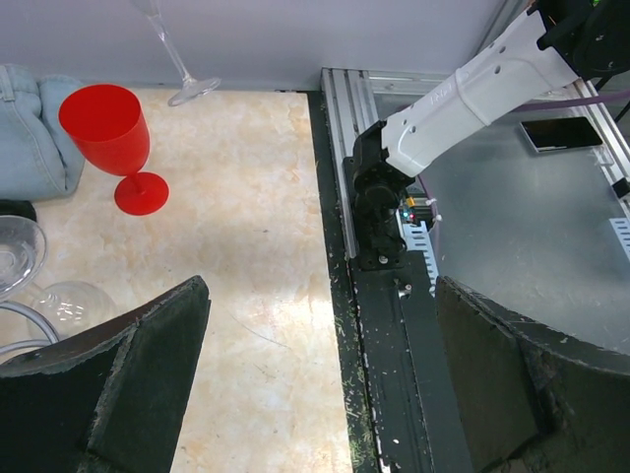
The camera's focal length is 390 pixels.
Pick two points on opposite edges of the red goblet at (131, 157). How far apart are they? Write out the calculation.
Actual span ≈ 18.1 cm
Endpoints: (83, 88), (163, 203)
Span in the image = √((163 - 83)² + (203 - 88)²) = 140 px
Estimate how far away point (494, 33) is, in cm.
67.7
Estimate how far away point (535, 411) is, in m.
0.078
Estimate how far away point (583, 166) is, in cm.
70.7
